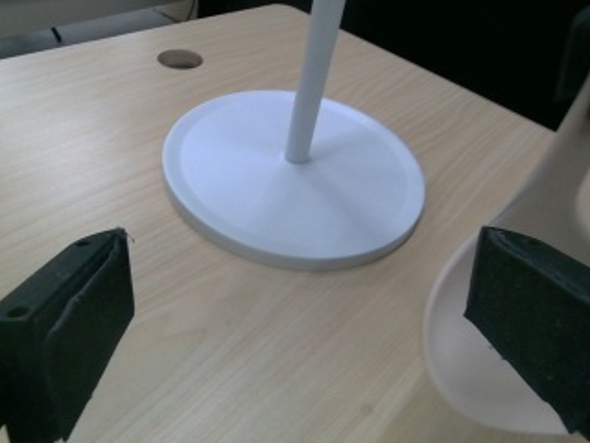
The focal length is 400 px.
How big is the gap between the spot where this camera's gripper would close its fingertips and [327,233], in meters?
0.161

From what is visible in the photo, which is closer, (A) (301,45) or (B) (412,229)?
(B) (412,229)

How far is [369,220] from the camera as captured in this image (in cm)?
28.9

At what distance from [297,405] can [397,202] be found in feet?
0.555

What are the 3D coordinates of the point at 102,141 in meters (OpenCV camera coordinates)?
(-0.158, -0.066, 0.316)

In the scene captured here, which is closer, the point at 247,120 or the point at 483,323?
the point at 483,323

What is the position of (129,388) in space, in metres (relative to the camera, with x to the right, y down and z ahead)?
(-0.082, 0.083, 0.192)

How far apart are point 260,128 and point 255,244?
0.130 metres

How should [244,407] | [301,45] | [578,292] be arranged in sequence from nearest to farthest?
[578,292] < [244,407] < [301,45]

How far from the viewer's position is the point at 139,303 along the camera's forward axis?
0.224 meters

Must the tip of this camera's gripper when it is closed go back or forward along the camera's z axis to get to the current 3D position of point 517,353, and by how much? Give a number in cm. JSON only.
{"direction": "back", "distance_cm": 2.9}

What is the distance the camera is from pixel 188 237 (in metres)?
0.264

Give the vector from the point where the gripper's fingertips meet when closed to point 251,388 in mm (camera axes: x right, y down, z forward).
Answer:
(-23, 78, 90)

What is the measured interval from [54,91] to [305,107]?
0.242 meters

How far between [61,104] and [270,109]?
7.37 inches

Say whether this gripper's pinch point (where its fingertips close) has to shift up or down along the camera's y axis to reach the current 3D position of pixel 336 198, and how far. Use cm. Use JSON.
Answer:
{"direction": "up", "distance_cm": 2.5}

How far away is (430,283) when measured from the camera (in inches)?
10.80

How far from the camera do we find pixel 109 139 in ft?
1.045

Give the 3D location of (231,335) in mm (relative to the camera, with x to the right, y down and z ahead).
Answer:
(-36, 63, 222)

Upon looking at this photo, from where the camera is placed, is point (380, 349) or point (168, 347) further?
point (380, 349)

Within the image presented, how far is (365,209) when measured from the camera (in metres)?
0.297

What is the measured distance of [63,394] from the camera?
0.208 feet

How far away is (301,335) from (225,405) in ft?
0.188

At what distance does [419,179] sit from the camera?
33.2 cm

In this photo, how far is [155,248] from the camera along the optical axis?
9.96 inches

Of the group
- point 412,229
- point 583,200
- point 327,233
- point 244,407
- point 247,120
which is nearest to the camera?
point 244,407

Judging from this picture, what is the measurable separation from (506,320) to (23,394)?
0.301 feet
